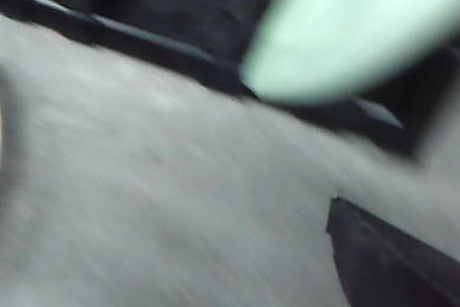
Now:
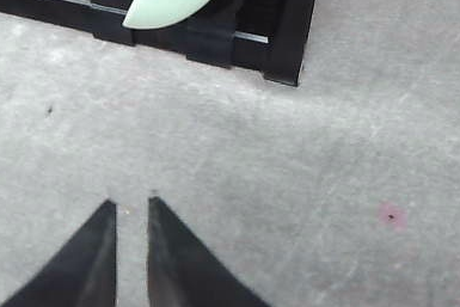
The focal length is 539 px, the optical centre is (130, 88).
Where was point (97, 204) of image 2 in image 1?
[197, 262]
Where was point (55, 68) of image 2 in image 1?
[161, 113]
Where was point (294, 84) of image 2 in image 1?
[412, 161]
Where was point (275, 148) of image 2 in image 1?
hidden
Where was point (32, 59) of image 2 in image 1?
[139, 101]
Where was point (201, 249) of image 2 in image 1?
on the gripper
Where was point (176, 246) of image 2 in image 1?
on the gripper
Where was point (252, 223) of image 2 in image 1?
out of view
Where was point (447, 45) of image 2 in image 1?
out of view
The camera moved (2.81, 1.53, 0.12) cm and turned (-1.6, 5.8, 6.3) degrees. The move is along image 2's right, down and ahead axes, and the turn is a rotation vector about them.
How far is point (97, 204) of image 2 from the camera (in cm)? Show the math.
Match in image 1: (197, 262)
Lens distortion: small
Corrected for the turn = (197, 262) rotated by (1.6, -5.8, -6.3) degrees = (159, 239)
Disparity in x = 159 - 97 = 62 px
Pixels from centre = 159 - 130 = 29 px
Depth = (focal length * move right - pixels from centre * move ahead) / disparity = (539 * 2.81 - 29 * 0.12) / 62 = (1514.59 - 3.48) / 62 = 1511.11 / 62 = 24.4 cm
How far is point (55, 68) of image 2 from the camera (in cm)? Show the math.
Match in image 1: (161, 113)
Lens distortion: small
Corrected for the turn = (161, 113) rotated by (1.6, -5.8, -6.3) degrees = (108, 97)
Disparity in x = 108 - 55 = 53 px
Pixels from centre = 108 - 130 = -22 px
Depth = (focal length * move right - pixels from centre * move ahead) / disparity = (539 * 2.81 - (-22) * 0.12) / 53 = (1514.59 - (-2.64)) / 53 = 1517.23 / 53 = 28.6 cm
